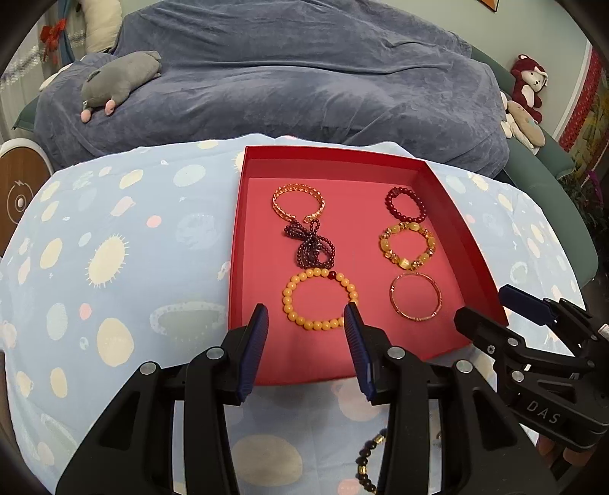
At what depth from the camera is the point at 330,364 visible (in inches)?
6.69

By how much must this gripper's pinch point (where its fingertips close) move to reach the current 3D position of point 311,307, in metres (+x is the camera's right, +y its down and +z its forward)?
(0.005, 0.017, 0.066)

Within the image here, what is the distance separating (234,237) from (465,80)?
1.39 metres

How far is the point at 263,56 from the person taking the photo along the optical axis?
78.1 cm

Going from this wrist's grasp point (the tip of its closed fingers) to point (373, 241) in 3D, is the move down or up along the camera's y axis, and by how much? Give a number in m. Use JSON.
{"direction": "up", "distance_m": 0.041}

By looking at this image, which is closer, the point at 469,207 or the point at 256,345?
the point at 256,345

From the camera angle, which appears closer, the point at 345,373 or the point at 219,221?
the point at 345,373

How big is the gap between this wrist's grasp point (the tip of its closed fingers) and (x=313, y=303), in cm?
7.0

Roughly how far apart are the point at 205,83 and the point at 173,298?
2.747 ft

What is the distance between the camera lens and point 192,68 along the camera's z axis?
76.3 centimetres

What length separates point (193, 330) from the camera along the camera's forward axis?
0.17 metres

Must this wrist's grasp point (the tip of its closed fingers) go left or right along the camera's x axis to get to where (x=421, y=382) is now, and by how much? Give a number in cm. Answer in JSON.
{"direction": "right", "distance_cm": 3.8}

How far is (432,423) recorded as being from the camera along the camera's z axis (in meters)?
0.14

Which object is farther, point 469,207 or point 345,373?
point 469,207

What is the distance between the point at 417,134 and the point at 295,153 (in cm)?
70.7

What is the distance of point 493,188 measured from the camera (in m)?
0.38

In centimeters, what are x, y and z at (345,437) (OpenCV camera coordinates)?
(3.2, 14.7, 13.5)

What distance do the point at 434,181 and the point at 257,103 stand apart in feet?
1.97

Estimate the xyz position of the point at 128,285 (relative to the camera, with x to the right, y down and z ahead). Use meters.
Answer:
(-0.173, 0.037, 0.181)

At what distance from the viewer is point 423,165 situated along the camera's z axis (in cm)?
28.1

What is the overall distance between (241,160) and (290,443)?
32.7cm

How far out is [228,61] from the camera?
777 millimetres

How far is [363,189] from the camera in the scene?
29.5 cm

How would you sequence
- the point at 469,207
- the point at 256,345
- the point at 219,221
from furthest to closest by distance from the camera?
1. the point at 469,207
2. the point at 219,221
3. the point at 256,345

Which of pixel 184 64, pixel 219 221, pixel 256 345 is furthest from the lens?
pixel 184 64

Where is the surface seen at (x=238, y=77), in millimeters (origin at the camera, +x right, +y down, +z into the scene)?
(-246, -629, 673)

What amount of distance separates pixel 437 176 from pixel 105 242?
1.670 feet
